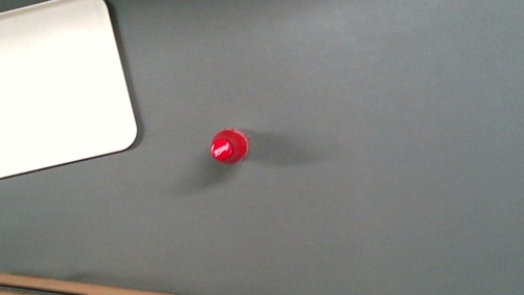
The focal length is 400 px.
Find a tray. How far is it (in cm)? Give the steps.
Position in the image: (40, 85)
Edge pixels: (1, 13), (37, 169)
Apparent size = √((37 - 1)² + (169 - 13)²) = 160 px
True size ≈ 26.9 cm
Distance from the camera = focal length · true size / apparent size = 400 · 26.9 / 160 = 67.2 cm
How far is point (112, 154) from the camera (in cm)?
69.0
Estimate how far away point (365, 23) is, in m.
0.663
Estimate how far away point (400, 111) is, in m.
0.676
